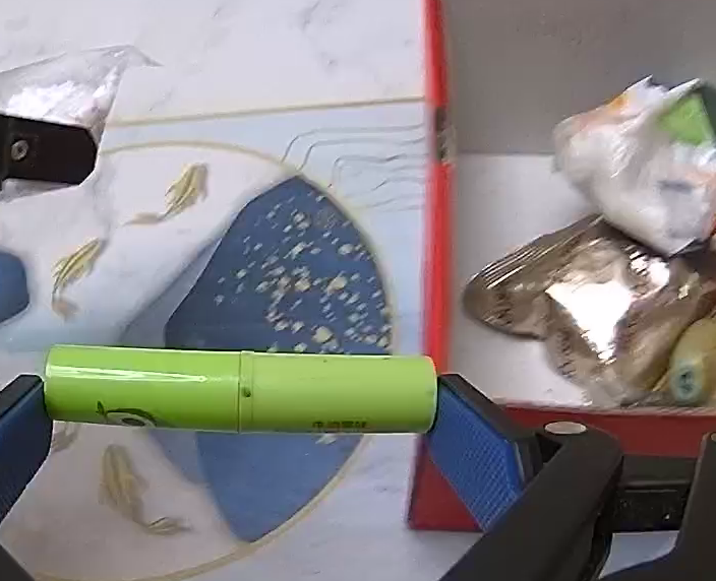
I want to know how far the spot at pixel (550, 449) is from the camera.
4.0 inches
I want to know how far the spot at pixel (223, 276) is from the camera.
14.1 inches
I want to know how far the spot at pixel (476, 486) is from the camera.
4.7 inches
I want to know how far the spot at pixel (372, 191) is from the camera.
15.3 inches
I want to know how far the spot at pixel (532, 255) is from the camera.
13.0 inches
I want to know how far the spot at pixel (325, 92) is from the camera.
17.2 inches
